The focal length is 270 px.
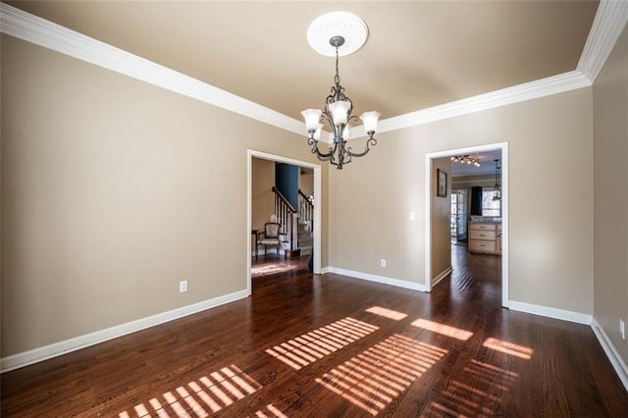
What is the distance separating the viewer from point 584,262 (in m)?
2.90

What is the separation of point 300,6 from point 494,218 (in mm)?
8467

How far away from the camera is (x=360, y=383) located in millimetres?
1948

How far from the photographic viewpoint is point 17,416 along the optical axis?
1641 millimetres

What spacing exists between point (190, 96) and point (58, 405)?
2933mm

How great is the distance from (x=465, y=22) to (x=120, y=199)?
11.2ft

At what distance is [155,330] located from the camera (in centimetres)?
278

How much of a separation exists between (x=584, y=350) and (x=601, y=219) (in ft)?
3.91

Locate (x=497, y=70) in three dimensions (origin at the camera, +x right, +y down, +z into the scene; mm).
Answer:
(1937, -1461, 2859)

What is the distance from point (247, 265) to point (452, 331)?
8.55ft

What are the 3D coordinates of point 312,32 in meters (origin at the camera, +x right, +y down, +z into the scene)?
(-0.01, -1.47, 2.27)

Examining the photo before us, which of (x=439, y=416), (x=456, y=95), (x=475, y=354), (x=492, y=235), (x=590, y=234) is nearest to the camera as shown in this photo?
(x=439, y=416)

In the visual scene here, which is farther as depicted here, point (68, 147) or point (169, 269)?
point (169, 269)

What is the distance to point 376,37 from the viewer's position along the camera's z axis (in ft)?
7.64

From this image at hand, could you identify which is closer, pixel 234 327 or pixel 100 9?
pixel 100 9

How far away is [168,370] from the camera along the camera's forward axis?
2111 mm

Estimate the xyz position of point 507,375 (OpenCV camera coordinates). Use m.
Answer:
(1.45, 1.24, 2.03)

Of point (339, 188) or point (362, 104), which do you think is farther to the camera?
point (339, 188)

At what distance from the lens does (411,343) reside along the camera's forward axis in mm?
2508

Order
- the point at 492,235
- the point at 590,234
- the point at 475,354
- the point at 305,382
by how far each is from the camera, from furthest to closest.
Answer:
1. the point at 492,235
2. the point at 590,234
3. the point at 475,354
4. the point at 305,382

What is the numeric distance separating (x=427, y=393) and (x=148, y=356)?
87.1 inches

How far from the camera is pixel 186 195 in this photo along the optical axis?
314cm

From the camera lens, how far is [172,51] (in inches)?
101
